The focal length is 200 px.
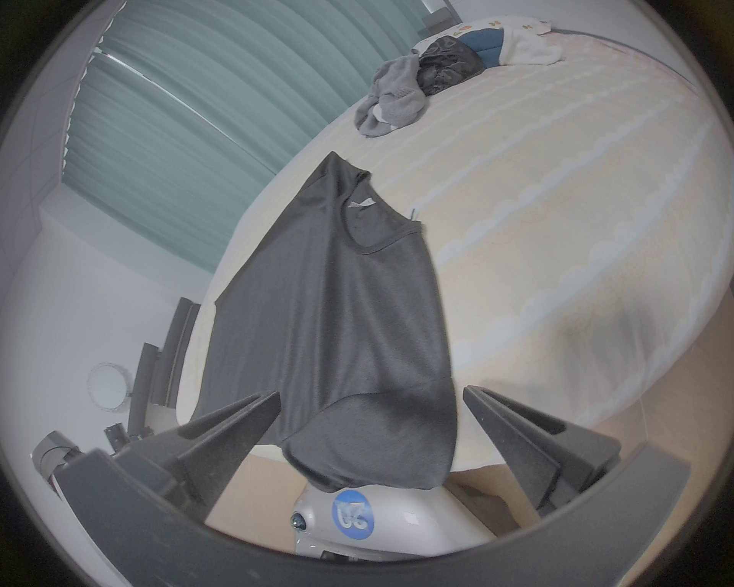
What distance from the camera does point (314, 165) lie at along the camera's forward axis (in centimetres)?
55.7

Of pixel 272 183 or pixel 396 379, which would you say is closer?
pixel 396 379

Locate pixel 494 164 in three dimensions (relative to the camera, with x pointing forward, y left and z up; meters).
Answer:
(0.155, -0.128, 0.129)

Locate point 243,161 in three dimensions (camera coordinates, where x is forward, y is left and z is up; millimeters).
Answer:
(1256, 992, 1071)

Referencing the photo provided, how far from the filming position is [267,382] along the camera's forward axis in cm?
22.1

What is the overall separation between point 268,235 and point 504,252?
0.48 m

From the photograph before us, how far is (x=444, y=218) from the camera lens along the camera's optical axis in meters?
0.17

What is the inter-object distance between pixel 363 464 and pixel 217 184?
6.884ft

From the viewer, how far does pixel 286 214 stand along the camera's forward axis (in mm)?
402

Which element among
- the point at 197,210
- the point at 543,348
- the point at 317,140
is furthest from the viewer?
the point at 197,210

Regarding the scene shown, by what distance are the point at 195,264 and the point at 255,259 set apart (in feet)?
8.11

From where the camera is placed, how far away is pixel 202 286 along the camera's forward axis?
2.05 m

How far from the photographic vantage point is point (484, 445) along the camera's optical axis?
0.09 metres

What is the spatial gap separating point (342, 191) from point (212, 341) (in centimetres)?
50.7

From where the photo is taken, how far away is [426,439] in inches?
4.06

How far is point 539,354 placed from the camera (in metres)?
0.09

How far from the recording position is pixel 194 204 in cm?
142.8

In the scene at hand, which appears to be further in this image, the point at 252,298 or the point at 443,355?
the point at 252,298

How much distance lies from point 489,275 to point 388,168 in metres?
0.23

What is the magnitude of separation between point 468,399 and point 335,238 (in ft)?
0.76

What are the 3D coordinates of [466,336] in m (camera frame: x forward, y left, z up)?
(0.119, -0.065, -0.028)

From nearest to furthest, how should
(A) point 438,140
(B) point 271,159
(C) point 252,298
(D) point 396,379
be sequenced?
1. (D) point 396,379
2. (A) point 438,140
3. (C) point 252,298
4. (B) point 271,159

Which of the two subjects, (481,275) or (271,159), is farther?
(271,159)
